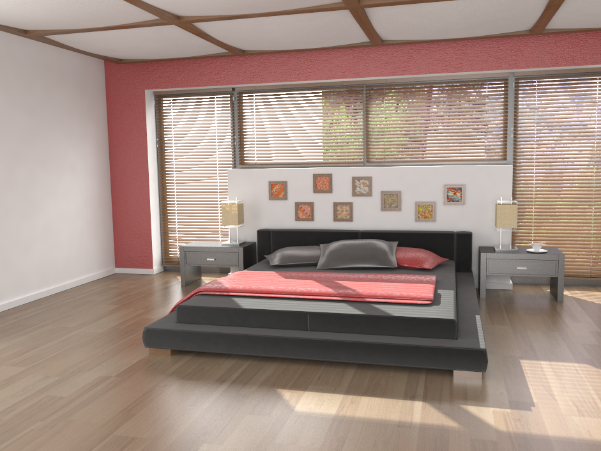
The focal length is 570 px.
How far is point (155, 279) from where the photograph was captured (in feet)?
20.6

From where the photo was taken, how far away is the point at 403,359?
3.33 meters

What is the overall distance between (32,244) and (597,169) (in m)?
5.47

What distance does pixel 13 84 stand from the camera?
5126 millimetres

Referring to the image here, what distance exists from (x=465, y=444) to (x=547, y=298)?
3.00 m

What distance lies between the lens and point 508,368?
134 inches

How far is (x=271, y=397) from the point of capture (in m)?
3.07

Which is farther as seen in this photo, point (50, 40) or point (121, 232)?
point (121, 232)

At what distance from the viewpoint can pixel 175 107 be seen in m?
6.55

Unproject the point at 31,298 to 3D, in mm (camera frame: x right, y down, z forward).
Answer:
(-2535, 683, 5356)

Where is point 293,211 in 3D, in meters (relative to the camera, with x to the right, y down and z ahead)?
(-0.07, -0.15, 5.97)

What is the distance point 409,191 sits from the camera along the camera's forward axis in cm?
563

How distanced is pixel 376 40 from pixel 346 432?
372 centimetres

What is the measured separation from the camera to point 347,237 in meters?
5.66

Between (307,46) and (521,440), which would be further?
(307,46)

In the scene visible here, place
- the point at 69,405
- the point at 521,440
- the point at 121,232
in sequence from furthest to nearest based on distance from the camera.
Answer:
the point at 121,232 > the point at 69,405 > the point at 521,440

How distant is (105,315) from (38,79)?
2416 millimetres

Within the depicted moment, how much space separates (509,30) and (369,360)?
3.29 m

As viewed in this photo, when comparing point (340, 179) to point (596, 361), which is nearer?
point (596, 361)

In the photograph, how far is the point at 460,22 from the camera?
4.39 m

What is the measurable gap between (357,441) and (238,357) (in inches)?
52.3

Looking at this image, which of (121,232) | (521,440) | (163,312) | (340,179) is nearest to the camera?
(521,440)

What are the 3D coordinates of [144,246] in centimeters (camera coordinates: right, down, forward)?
(-182, 25, 658)
